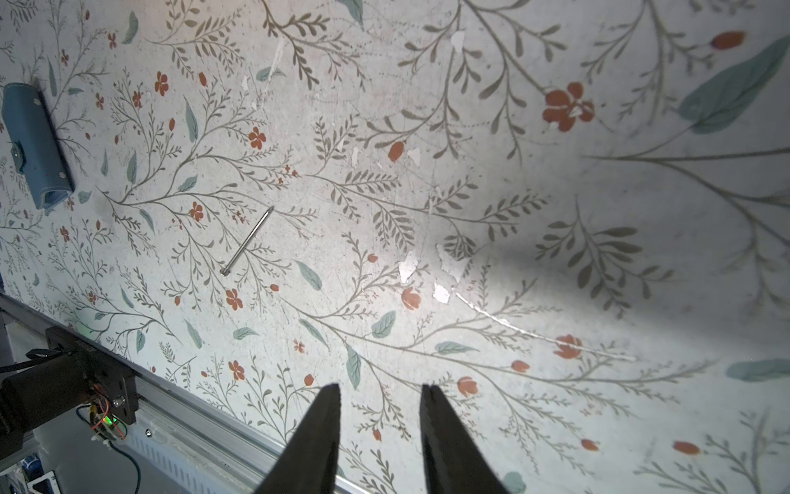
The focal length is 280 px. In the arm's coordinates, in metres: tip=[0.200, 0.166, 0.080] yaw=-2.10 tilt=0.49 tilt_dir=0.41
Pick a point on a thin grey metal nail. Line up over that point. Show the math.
Thin grey metal nail: at (226, 270)
Going straight down, the gripper lands at: (435, 312)
Offset right in the picture ~ -0.174 m
Offset up in the picture ~ 0.004 m
Picture right, in the arm's axes = (cos(yaw), sin(yaw)) = (cos(-2.10), sin(-2.10)) = (-0.505, -0.863)
Picture up, in the arm's axes = (-sin(yaw), cos(yaw)) = (0.863, -0.505)
Move = offset right * picture right + offset up * picture up = -0.174 * (-0.505, -0.863) + 0.004 * (0.863, -0.505) = (0.091, 0.148) m
Target = tip + move = (0.200, 0.166) + (0.091, 0.148) = (0.291, 0.314) m
Distance to move = sqrt(0.091**2 + 0.148**2) = 0.174 m
Already lined up (within 0.02 m)? 0.174 >= 0.02, so no
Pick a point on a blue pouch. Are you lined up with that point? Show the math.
Blue pouch: at (59, 189)
Going straight down, the gripper lands at: (435, 312)
Offset right in the picture ~ -0.399 m
Offset up in the picture ~ 0.063 m
Picture right, in the arm's axes = (cos(yaw), sin(yaw)) = (cos(-2.10), sin(-2.10)) = (-0.505, -0.863)
Picture up, in the arm's axes = (-sin(yaw), cos(yaw)) = (0.863, -0.505)
Move = offset right * picture right + offset up * picture up = -0.399 * (-0.505, -0.863) + 0.063 * (0.863, -0.505) = (0.256, 0.313) m
Target = tip + move = (0.200, 0.166) + (0.256, 0.313) = (0.456, 0.479) m
Distance to move = sqrt(0.256**2 + 0.313**2) = 0.404 m
Lined up (within 0.02 m)? 0.404 >= 0.02, so no
